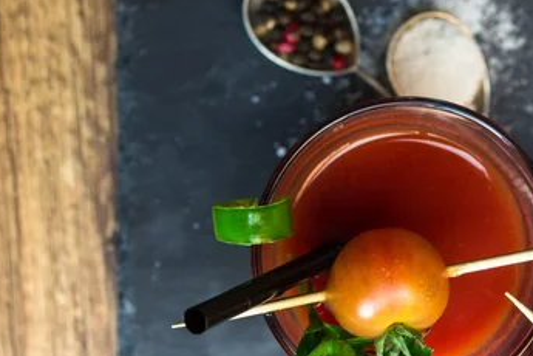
How far does the camera sit from the black drinking straw seen at (258, 290)? Tell me briefly.
=> That's 313 millimetres.
Depth-wise, the metal measuring spoon seen at (400, 89) or the point at (370, 321): which comes first? Tell me briefly.
=> The point at (370, 321) is closest.
Find the distance between the red cherry tomato seen at (387, 282) and the camera. Tell me briefly.
=> 319 millimetres.
i need the depth for the glass of red liquid seen at (437, 206)
Tell me briefly.
=> 354 millimetres, roughly.
how far away is the wooden skewer seen at (450, 273) from the camera in this shot
Tell me briefly.
=> Maybe 328 millimetres.
